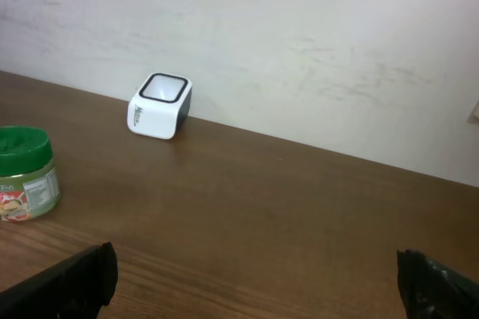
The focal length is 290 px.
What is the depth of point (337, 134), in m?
0.615
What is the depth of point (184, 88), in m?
0.555
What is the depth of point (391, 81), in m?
0.549
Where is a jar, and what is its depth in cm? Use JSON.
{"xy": [11, 163], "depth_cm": 27.3}
